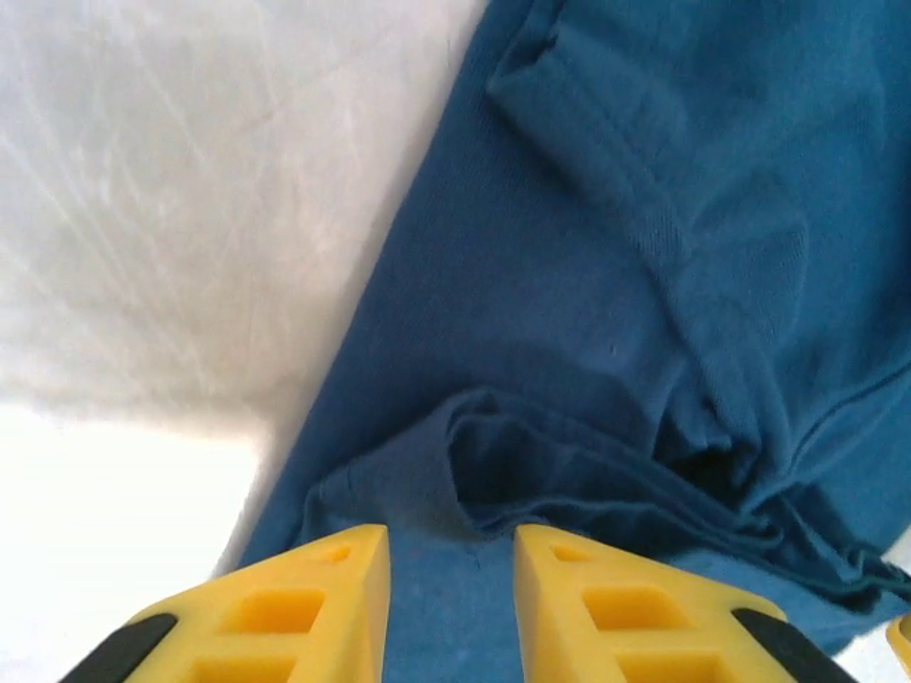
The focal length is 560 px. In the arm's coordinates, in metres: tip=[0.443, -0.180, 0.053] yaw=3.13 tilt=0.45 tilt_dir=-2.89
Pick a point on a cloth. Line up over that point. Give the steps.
Cloth: at (628, 337)
Spot straight below the gripper: (421, 511)
Gap right in the picture ≈ 0.051 m
Gap up in the picture ≈ 0.026 m
Picture right, in the arm's axes = (cos(yaw), sin(yaw)) = (cos(3.13), sin(3.13)) = (-1.000, 0.012)
Picture up, in the arm's axes = (-sin(yaw), cos(yaw)) = (-0.012, -1.000)
Move = gap right × picture right + gap up × picture up = 0.051 × (-1.000, 0.012) + 0.026 × (-0.012, -1.000) = (-0.051, -0.025) m
New position = tip + move = (0.443, -0.180) + (-0.051, -0.025) = (0.392, -0.205) m
Distance to move = √((-0.051)² + (-0.025)²) = 0.057 m
Lined up already (within 0.02 m)? 0.057 ≥ 0.02, so no
